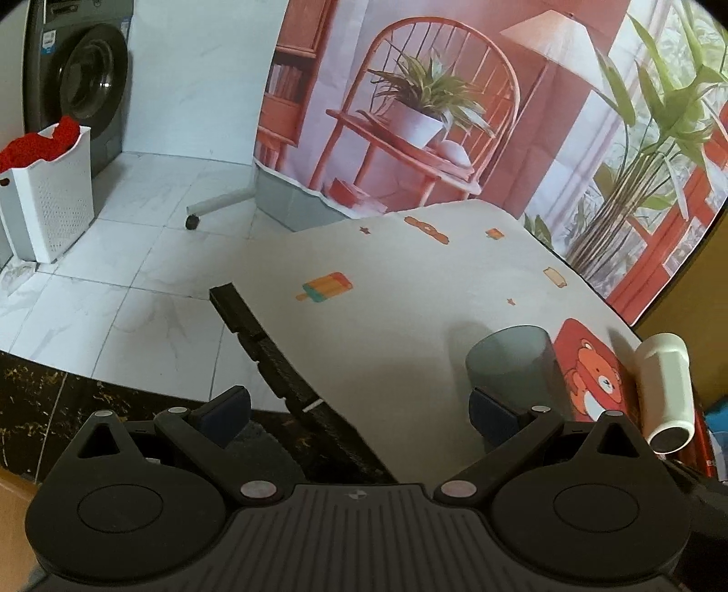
Question: How far apart, point to point, are the surface at column 172, row 287 and the surface at column 486, row 58?
Answer: Straight-line distance, the surface at column 172, row 287 to the surface at column 486, row 58: 37.6 in.

Question: is the surface at column 335, row 186 further away than 18 in from cam
Answer: Yes.

Question: I want to know how far the surface at column 486, row 58 is from the camera.
Answer: The distance from the camera to the surface at column 486, row 58 is 21.0 in.

Question: I wonder if the surface at column 96, row 356 is further away from the camera than the surface at column 209, row 262.
Answer: No.

Question: Camera-wise, the surface at column 228, row 287 or the surface at column 172, row 287, which is closer?
Answer: Comparing the surface at column 228, row 287 and the surface at column 172, row 287, the smaller distance from the camera belongs to the surface at column 228, row 287.

Question: Give me the range from the camera to the surface at column 256, row 183.
Answer: The depth of the surface at column 256, row 183 is 43.6 in.

